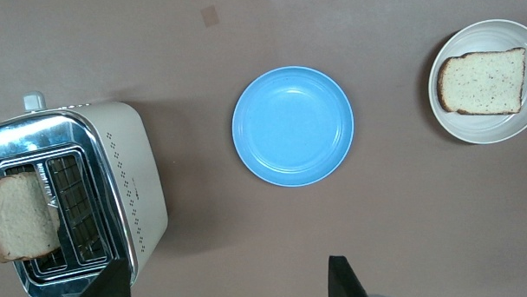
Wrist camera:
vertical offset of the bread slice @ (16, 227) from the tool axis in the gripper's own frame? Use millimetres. 61 mm down
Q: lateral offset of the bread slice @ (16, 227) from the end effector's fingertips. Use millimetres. 260 mm left
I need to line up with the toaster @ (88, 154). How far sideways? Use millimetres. 184 mm left
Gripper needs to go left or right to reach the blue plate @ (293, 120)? Right
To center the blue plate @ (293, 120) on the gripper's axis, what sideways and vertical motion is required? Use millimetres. 78 mm right, then 54 mm up
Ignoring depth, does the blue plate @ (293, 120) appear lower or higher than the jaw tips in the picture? Higher
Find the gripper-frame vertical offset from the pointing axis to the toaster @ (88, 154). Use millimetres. 21 mm up
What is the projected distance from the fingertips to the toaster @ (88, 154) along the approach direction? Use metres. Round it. 0.24 m
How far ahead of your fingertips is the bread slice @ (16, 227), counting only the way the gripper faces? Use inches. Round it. 8 in
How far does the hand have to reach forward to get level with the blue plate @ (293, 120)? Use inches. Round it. 16 in
